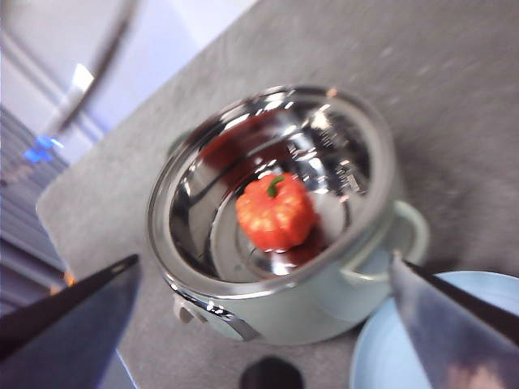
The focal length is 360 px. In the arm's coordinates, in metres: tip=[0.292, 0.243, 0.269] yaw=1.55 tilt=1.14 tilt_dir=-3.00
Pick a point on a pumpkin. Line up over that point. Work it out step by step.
Pumpkin: pixel (276, 212)
Going straight down, the gripper lands: below the image
Error right in the image ≈ -0.041 m
Error up in the image ≈ 0.149 m
Image right, in the arm's axes = (cos(yaw), sin(yaw)) = (cos(1.55), sin(1.55)) = (0.021, 1.000)
Image up, in the arm's axes = (-sin(yaw), cos(yaw)) = (-1.000, 0.021)
Move = error right * image right + error up * image up = -0.041 * (0.021, 1.000) + 0.149 * (-1.000, 0.021) = (-0.150, -0.038) m
Target = tip + move = (0.292, 0.243) + (-0.150, -0.038) = (0.142, 0.205) m
Distance to move = sqrt((-0.150)^2 + (-0.038)^2) = 0.155 m
Lined up before the move (within 0.02 m)? 0.155 >= 0.02, so no
